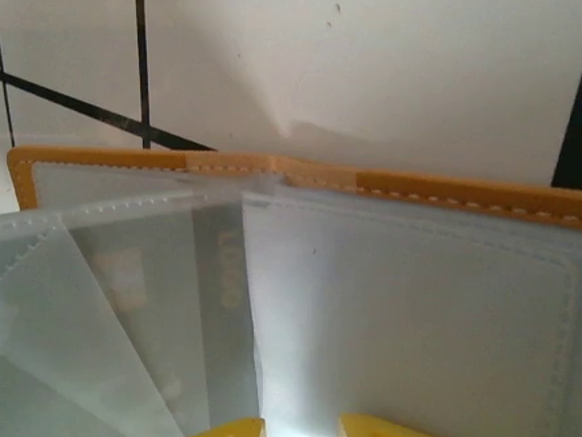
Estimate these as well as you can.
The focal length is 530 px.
The range from the camera to the card near [139, 304] is 9 centimeters.
From the viewpoint of this photo, the holder near [466, 310] is 7 centimeters away.
Measured from the camera, the spot at pixel [16, 43] sits behind the spot at pixel [566, 368] by 12 centimeters.
The spot at pixel [186, 241] is at a depth of 9 centimeters.
Of the spot at pixel [326, 377] and the spot at pixel [473, 214], the one with the larger depth is the spot at pixel [326, 377].
From the lens, the spot at pixel [498, 60] is about 7 centimeters away.
